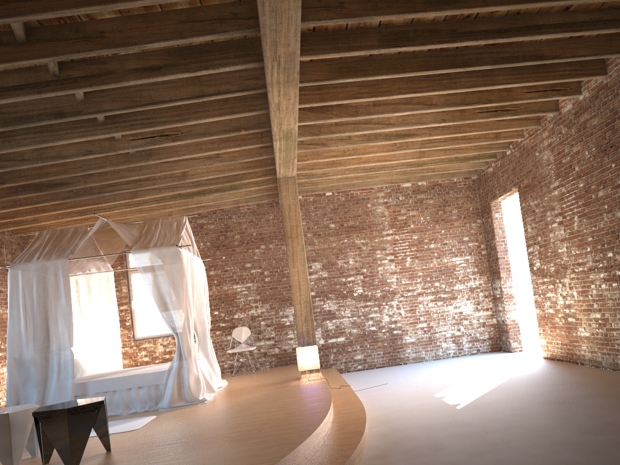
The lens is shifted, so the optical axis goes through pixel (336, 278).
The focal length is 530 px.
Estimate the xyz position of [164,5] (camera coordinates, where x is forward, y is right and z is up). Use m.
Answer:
(4.29, -1.39, 2.20)

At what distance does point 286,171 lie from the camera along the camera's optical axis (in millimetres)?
7922

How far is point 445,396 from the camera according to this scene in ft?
22.5

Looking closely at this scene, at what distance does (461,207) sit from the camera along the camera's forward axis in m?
11.2

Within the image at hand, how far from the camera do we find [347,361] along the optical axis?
1077cm

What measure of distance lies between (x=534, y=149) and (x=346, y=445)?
6181mm

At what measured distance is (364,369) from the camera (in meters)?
10.8

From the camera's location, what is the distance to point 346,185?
11.0 m

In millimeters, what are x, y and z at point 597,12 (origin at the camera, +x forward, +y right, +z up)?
(5310, 2587, 2648)

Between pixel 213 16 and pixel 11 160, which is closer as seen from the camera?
pixel 213 16

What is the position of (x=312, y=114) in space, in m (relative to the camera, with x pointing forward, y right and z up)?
(6.80, -0.31, 2.09)

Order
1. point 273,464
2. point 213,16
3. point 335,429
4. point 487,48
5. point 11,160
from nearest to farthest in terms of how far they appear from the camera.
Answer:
point 273,464 < point 213,16 < point 335,429 < point 487,48 < point 11,160

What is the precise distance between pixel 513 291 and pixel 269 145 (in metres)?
5.68

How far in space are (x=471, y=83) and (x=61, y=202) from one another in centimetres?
626

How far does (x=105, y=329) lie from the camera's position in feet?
28.7

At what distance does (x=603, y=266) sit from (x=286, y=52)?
16.7 feet

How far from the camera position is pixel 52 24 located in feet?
14.0

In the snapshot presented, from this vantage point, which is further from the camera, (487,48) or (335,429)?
(487,48)

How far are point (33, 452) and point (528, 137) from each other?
8053 millimetres

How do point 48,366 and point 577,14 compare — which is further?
point 48,366

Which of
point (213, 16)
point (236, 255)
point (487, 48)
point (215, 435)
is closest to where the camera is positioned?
point (213, 16)

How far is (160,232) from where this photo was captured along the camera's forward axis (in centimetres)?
770

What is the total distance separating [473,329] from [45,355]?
25.5 ft
